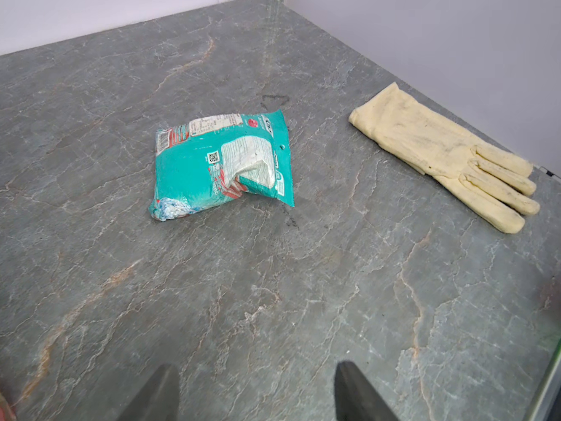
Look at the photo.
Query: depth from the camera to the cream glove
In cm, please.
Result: I'd estimate 38.2 cm.
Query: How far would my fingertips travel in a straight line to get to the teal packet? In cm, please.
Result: Estimated at 23.0 cm.
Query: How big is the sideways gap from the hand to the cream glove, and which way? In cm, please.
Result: Looks like 25.5 cm to the right.
